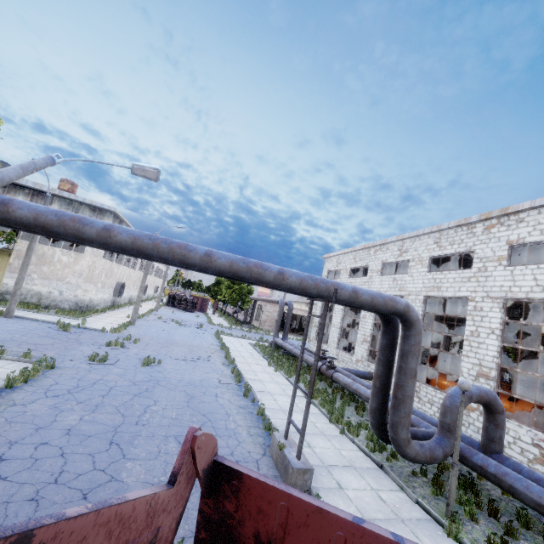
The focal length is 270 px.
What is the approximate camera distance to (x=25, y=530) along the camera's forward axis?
43.1 inches

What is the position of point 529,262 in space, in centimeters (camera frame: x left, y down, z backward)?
(-1895, -72, -1998)

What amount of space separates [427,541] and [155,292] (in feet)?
227

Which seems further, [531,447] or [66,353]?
[66,353]

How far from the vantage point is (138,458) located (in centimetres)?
670

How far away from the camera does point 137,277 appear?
1726 inches

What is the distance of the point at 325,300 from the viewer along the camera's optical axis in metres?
7.62

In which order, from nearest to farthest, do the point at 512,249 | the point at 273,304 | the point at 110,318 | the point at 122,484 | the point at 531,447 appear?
the point at 122,484, the point at 531,447, the point at 512,249, the point at 110,318, the point at 273,304

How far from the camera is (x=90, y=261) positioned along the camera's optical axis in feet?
81.7

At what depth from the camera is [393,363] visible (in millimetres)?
8867

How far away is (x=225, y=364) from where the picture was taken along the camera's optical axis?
58.6 ft

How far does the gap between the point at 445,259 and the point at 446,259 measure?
8cm

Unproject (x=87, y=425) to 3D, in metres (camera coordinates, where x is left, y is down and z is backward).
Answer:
(5.19, 4.30, -7.63)

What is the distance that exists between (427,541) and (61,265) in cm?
2945

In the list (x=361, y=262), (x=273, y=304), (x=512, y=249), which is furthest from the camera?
(x=273, y=304)

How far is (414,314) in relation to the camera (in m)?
8.04

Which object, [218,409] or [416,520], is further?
[218,409]

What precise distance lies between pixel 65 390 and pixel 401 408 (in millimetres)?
10995

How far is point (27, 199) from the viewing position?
23.8 m

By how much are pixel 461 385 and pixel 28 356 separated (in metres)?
15.7

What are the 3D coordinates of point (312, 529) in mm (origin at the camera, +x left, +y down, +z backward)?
(-326, 2082, -2195)

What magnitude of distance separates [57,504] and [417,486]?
9115 mm

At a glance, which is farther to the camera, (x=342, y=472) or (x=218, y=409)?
(x=218, y=409)
